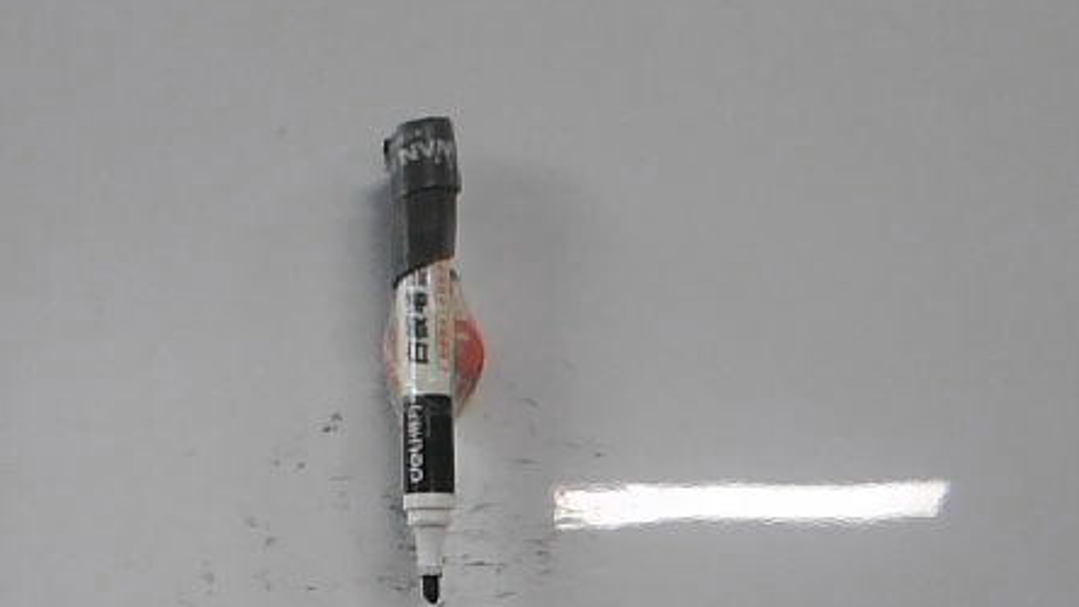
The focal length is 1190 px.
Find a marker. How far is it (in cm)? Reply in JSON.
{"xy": [431, 341], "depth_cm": 33.3}
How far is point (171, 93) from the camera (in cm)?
36.2
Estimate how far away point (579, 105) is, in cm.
36.5
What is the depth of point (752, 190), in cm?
36.5
